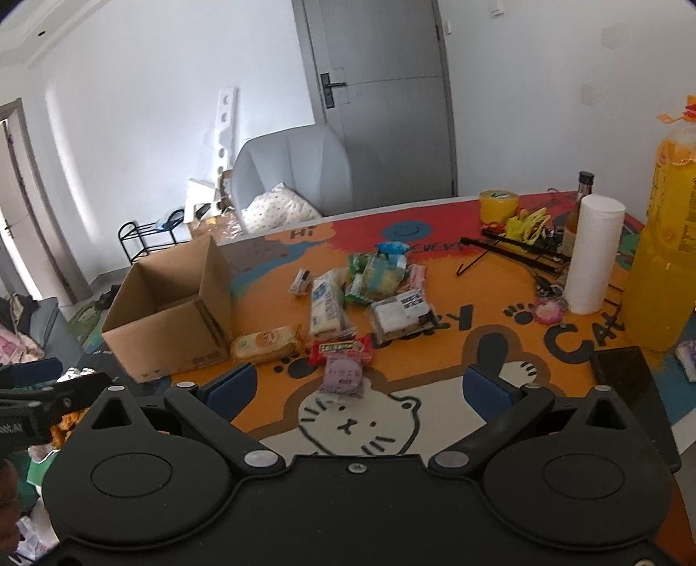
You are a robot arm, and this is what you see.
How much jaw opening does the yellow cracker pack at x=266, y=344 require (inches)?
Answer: 1.5 in or so.
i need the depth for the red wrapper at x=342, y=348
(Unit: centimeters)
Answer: Somewhere near 35.5 cm.
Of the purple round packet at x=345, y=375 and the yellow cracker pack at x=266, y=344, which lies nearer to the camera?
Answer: the purple round packet
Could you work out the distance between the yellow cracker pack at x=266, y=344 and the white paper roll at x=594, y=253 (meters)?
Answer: I'd say 0.402 m.
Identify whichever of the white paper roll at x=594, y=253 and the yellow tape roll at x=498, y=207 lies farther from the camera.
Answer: The farther one is the yellow tape roll.
